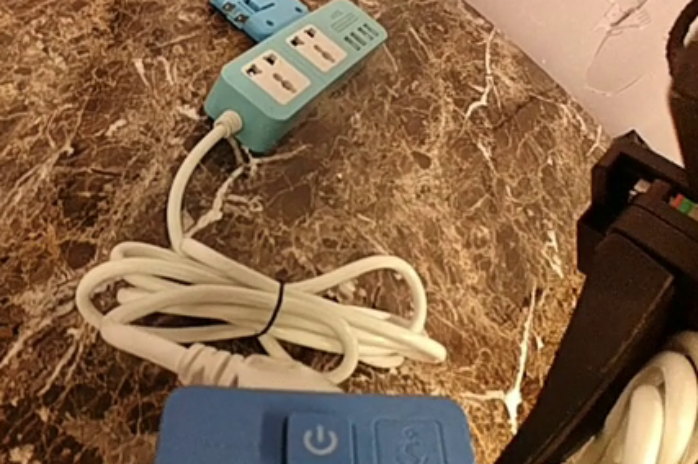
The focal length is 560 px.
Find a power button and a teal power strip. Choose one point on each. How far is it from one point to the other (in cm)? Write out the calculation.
Power button: at (317, 438), depth ≈ 9.6 cm
Teal power strip: at (270, 85), depth ≈ 30.0 cm
Difference across the image ≈ 14.6 cm
Depth difference = 30.0 - 9.6 = 20.4 cm
Total distance = √(difference across the image² + depth difference²) = √(14.6² + 20.4²) = 25.1 cm
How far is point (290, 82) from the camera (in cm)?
30.7
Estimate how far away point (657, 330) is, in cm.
11.1
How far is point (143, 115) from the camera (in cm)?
29.7
